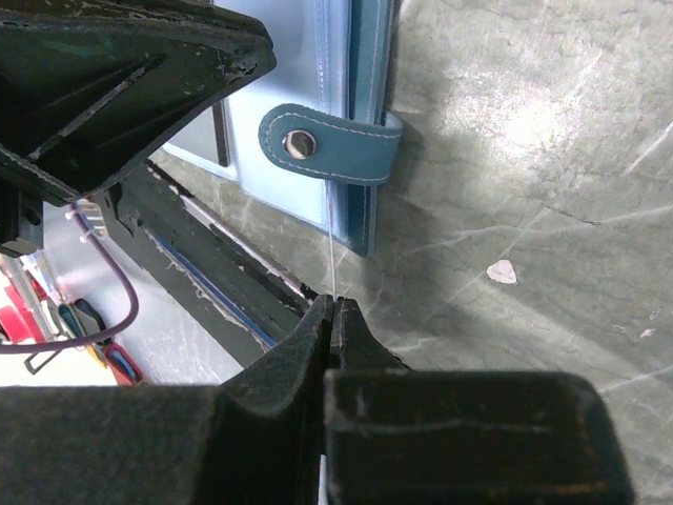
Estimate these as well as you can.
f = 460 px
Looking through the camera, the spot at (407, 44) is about 13.7cm away.
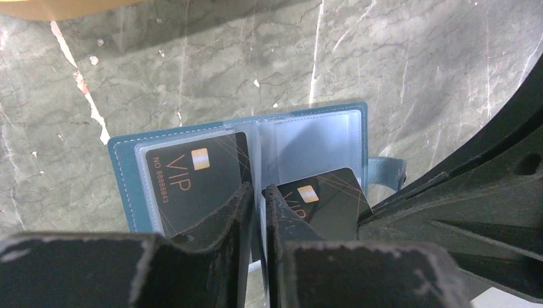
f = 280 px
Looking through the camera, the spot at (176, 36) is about 13.9cm away.
